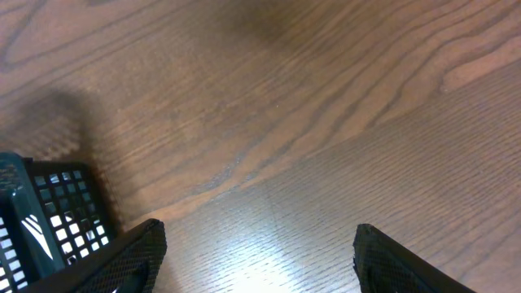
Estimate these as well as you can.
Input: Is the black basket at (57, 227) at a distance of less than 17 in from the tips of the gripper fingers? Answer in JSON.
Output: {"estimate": true}
